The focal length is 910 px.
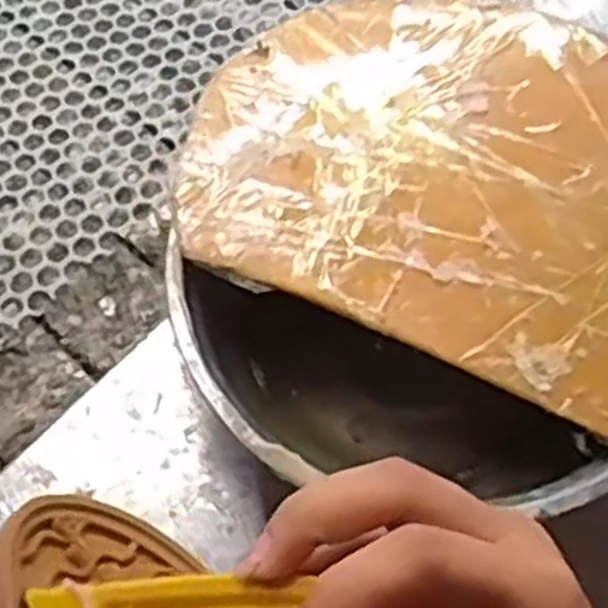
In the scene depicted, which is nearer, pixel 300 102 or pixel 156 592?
pixel 156 592

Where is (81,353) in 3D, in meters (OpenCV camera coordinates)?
(-0.118, 0.026, 0.470)

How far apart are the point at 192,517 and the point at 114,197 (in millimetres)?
197

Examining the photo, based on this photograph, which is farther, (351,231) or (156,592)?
(351,231)

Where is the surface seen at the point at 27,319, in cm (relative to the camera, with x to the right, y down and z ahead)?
(-14.9, 0.8, 47.5)

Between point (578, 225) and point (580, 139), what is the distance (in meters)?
0.04

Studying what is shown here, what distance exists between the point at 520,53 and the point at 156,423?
0.25 metres

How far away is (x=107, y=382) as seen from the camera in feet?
1.43

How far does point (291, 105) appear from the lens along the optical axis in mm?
429

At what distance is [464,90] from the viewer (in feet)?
1.44

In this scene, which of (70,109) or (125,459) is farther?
(70,109)

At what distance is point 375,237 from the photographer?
0.40m

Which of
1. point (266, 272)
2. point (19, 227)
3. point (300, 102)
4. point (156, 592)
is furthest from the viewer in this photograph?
point (19, 227)

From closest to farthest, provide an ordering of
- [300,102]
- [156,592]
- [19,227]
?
[156,592] → [300,102] → [19,227]

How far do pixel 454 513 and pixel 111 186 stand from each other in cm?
32.3

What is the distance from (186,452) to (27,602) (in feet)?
0.53

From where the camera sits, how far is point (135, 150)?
52.7cm

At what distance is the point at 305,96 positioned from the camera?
43.1 cm

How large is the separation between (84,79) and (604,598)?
15.63 inches

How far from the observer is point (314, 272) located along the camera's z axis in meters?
0.39

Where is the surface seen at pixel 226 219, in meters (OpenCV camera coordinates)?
(-0.035, -0.037, 0.399)

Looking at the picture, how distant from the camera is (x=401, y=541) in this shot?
0.809 feet

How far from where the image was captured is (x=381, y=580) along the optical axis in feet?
0.79
